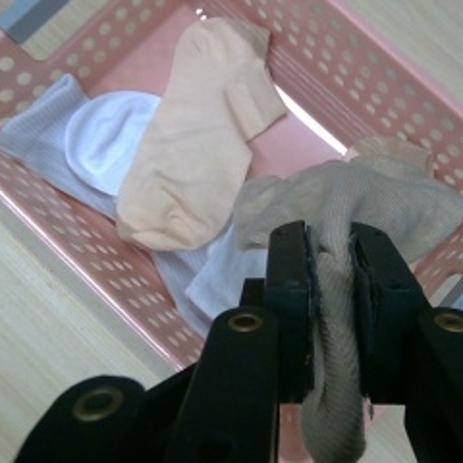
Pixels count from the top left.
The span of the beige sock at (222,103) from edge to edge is 7.6cm.
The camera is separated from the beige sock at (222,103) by 30.7cm.
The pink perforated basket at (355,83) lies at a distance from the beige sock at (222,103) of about 9.7cm.
